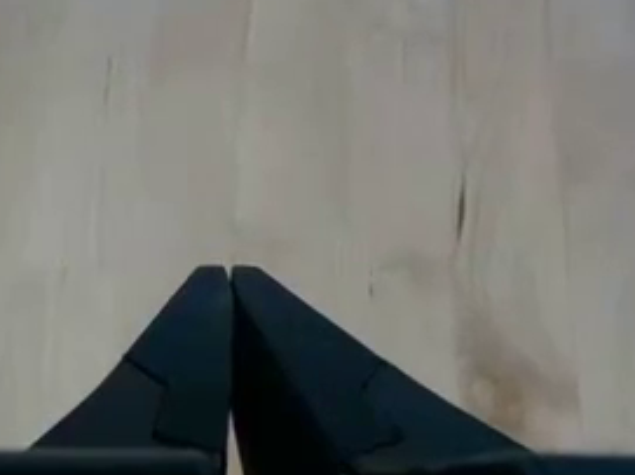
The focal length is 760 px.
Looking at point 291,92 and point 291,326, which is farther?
point 291,92

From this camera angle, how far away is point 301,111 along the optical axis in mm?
360

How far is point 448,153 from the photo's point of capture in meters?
0.360

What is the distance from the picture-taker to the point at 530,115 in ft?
1.210

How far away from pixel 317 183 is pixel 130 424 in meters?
0.290

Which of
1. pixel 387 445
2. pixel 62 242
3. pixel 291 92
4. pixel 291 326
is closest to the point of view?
pixel 387 445

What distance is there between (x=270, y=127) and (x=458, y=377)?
135 millimetres

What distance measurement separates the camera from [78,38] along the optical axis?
14.25 inches

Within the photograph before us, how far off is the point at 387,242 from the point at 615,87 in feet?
0.427

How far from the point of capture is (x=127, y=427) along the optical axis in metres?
0.063

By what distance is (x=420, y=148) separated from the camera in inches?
14.15

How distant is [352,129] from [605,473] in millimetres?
326

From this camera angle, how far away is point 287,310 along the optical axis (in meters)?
0.093

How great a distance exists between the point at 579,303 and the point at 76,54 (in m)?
0.253

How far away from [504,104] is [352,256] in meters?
0.103

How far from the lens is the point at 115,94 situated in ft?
1.162

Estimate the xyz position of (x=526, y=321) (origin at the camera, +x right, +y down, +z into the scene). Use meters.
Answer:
(0.083, 0.034, 0.340)

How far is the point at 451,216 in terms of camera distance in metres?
0.351

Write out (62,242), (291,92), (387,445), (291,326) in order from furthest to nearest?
1. (291,92)
2. (62,242)
3. (291,326)
4. (387,445)

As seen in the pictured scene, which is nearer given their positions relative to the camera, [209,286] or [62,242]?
[209,286]

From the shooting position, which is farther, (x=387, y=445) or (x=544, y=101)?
(x=544, y=101)

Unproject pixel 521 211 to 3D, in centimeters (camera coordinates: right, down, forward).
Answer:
(8.5, -1.2, 35.4)

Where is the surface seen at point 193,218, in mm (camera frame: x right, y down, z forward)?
(-57, -8, 339)
